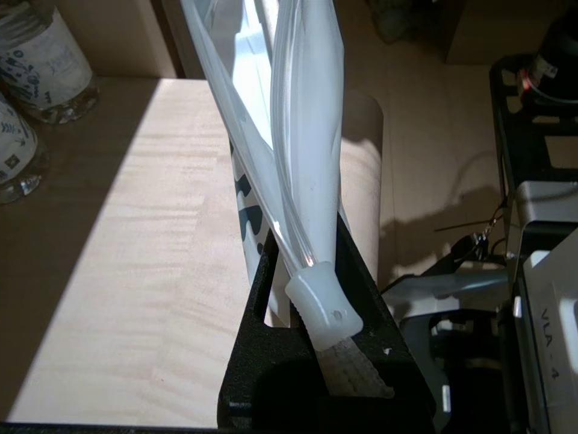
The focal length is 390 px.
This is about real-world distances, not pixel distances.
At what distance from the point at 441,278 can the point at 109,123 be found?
2.219ft

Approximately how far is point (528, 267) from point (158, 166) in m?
0.375

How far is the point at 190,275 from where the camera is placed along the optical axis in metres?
0.259

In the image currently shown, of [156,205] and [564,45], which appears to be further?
[564,45]

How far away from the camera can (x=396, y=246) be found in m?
1.099

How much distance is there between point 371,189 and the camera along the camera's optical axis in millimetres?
304

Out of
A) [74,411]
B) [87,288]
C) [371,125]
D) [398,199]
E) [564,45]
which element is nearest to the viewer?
[74,411]

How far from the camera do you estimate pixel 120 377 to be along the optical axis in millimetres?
227

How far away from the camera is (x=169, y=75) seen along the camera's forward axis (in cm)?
36.1

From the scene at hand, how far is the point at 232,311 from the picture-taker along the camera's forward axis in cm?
24.6

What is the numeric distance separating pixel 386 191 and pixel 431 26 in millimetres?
819

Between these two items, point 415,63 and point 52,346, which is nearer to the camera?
point 52,346

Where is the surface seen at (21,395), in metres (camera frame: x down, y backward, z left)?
(0.106, -0.224, 0.160)

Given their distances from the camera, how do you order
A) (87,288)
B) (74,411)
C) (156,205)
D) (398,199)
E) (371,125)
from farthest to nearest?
(398,199), (371,125), (156,205), (87,288), (74,411)

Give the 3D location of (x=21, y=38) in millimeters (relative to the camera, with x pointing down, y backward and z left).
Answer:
(-127, -271, 191)

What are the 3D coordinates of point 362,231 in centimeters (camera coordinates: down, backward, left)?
(1.0, -27.9, -5.1)

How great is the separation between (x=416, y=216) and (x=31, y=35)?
3.409 feet

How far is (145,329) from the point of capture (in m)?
0.241

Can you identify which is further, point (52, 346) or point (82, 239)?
point (82, 239)

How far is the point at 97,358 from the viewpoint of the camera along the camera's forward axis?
0.233 m

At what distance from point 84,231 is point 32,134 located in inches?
3.43

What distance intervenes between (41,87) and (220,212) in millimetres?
177

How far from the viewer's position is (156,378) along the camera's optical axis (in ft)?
0.742
